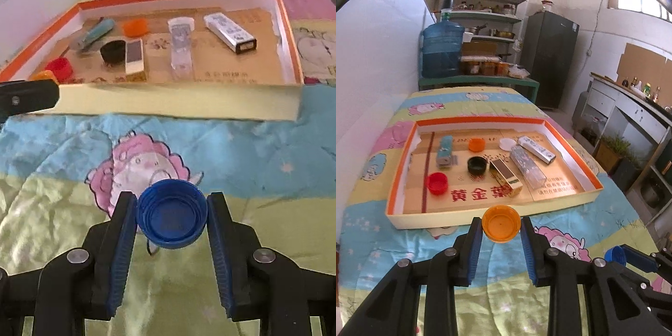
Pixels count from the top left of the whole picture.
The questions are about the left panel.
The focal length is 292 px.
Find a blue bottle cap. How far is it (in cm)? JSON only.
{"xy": [172, 215], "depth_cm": 12.4}
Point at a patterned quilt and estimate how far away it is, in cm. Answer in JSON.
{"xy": [226, 142], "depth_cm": 20.0}
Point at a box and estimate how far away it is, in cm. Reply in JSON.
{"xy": [293, 48], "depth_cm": 22.5}
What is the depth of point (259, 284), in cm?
6.7
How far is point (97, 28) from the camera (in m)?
0.345
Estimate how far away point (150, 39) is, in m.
0.326
